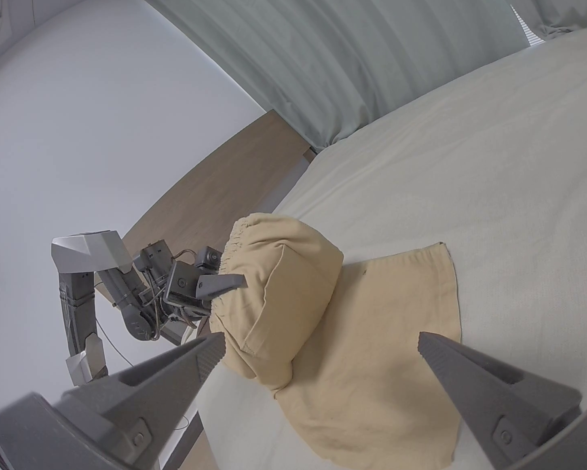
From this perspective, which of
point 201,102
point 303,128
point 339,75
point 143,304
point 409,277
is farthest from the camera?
point 303,128

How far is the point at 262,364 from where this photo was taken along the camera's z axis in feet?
0.694

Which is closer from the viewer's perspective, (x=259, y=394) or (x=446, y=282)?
(x=446, y=282)

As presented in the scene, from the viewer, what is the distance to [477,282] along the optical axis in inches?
6.76

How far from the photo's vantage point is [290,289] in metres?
0.235

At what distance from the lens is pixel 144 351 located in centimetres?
80.3

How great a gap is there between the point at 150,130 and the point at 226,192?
0.584m

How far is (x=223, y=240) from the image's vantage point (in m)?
1.074

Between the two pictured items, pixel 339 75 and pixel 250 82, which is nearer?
pixel 339 75

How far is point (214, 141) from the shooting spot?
3.873ft

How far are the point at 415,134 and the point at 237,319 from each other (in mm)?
675

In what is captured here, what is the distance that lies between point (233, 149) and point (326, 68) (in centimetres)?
71.8

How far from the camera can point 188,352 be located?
7.2 centimetres

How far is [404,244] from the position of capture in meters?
0.299

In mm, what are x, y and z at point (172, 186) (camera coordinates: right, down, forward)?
(-644, -251, 1028)

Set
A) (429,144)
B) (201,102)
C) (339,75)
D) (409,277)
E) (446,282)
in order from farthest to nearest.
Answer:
1. (201,102)
2. (339,75)
3. (429,144)
4. (409,277)
5. (446,282)

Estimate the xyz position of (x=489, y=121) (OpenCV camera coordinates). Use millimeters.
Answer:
(425, -253, 303)

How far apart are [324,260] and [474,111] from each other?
0.566 meters

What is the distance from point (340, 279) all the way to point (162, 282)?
11.19 inches

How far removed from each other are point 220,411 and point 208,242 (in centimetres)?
80.7

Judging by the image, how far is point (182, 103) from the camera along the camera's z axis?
110.3cm

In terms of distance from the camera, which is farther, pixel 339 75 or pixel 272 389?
pixel 339 75

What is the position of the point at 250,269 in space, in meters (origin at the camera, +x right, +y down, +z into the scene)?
(-0.046, 0.036, 0.223)
